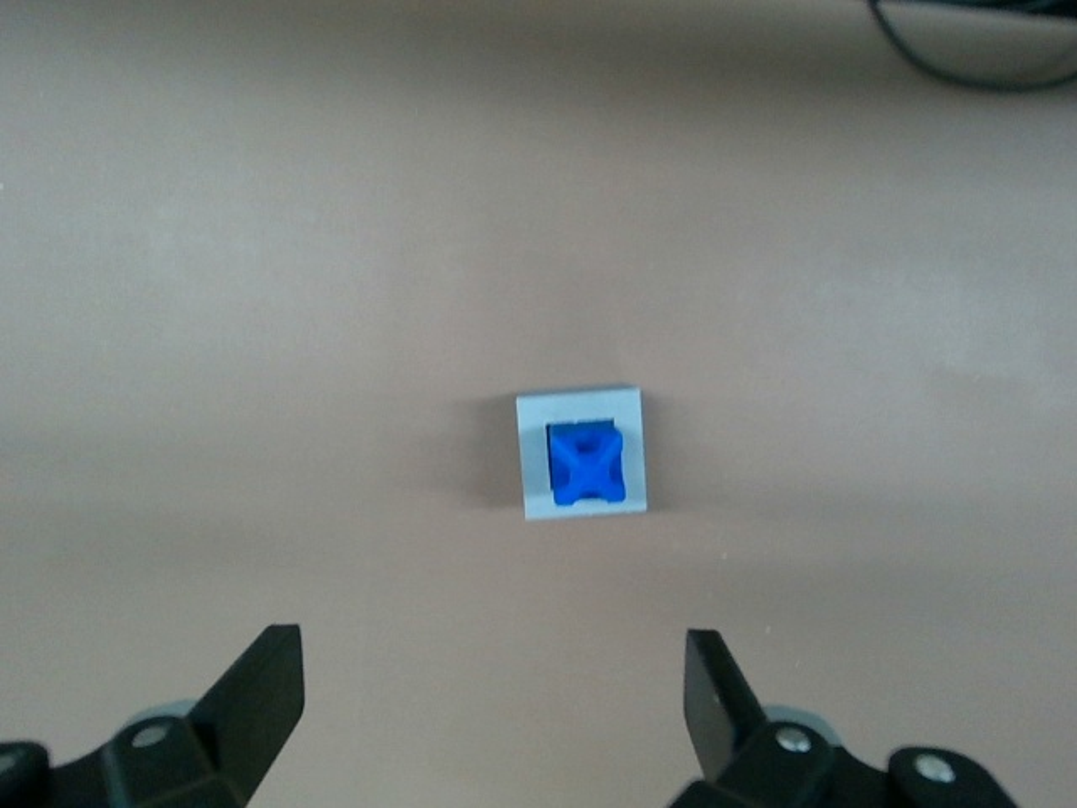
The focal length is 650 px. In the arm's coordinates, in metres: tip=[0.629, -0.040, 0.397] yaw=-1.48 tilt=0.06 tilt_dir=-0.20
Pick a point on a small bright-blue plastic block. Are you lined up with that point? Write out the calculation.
Small bright-blue plastic block: pixel (584, 450)
Where the gripper would land: (528, 447)
Error right in the image ≈ 0.037 m
Error up in the image ≈ 0.007 m
Image right, in the arm's axes = (cos(yaw), sin(yaw)) = (cos(-1.48), sin(-1.48)) = (0.091, -0.996)
Image up, in the arm's axes = (-sin(yaw), cos(yaw)) = (0.996, 0.091)
Move = error right × image right + error up × image up = 0.037 × (0.091, -0.996) + 0.007 × (0.996, 0.091) = (0.010, -0.036) m
New position = tip + move = (0.629, -0.040) + (0.010, -0.036) = (0.639, -0.076) m
Distance to move = √(0.010² + (-0.036)²) = 0.037 m
Lined up (within 0.02 m)? 0.037 ≥ 0.02, so no
